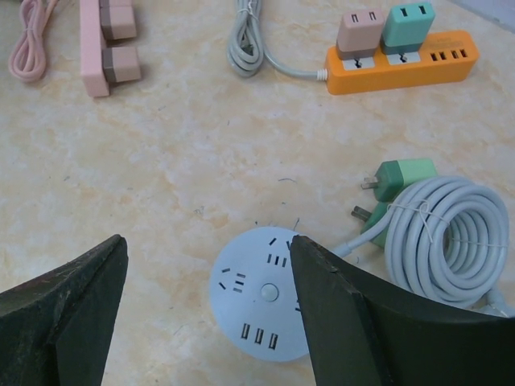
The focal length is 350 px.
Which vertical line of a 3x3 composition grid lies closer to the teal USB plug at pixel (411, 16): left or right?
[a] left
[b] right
[b] right

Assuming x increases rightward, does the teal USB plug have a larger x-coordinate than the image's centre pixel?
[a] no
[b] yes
[b] yes

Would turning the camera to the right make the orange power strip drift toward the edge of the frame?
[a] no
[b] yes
[a] no

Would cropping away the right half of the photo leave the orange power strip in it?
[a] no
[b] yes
[a] no

